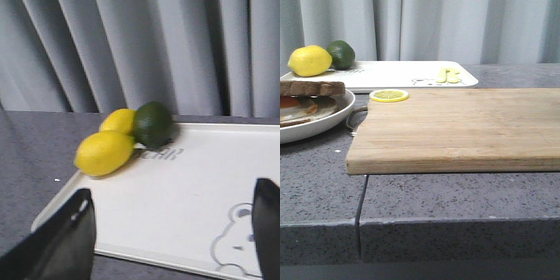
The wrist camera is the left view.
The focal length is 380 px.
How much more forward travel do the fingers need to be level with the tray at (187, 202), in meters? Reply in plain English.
The gripper's remaining advance to be level with the tray at (187, 202) is 0.329 meters.
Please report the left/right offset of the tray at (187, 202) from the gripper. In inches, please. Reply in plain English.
For the fingers to line up with the tray at (187, 202), the hand should shift 0.7 inches right.
